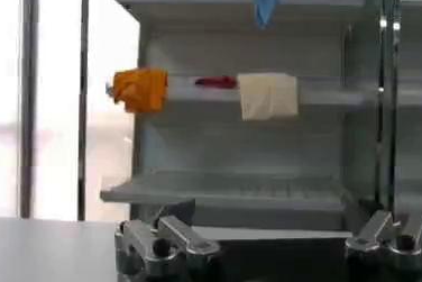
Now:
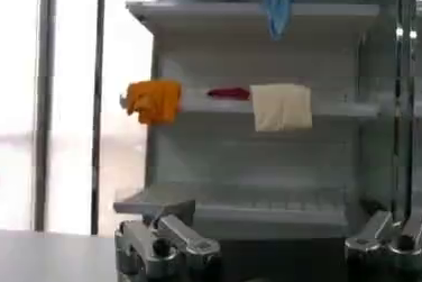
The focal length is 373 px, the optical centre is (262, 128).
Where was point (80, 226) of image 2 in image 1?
[66, 213]
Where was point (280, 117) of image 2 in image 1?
[266, 106]
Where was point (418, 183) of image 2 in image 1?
[401, 171]
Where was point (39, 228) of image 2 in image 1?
[25, 215]
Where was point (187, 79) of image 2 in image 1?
[174, 68]
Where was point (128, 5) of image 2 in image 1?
out of view
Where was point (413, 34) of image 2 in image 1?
[396, 25]
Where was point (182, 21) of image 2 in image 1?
[168, 10]
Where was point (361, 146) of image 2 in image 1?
[347, 135]
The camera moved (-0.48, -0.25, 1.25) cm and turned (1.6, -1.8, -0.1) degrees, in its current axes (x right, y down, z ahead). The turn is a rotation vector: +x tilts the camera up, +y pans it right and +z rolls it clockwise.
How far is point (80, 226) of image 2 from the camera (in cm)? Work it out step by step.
In image 1: (66, 213)
Lens distortion: small
Corrected for the turn = (66, 213) rotated by (-1.6, 1.8, 0.1) degrees = (79, 222)
Shift in y = 222 − 226 = -4 px, too small to triangulate
Depth ≈ 194.2 cm
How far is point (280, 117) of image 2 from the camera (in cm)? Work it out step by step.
In image 1: (266, 106)
Lens distortion: small
Corrected for the turn = (266, 106) rotated by (-1.6, 1.8, 0.1) degrees = (278, 116)
Shift in x = 278 − 280 = -2 px, too small to triangulate
Depth ≈ 124.2 cm
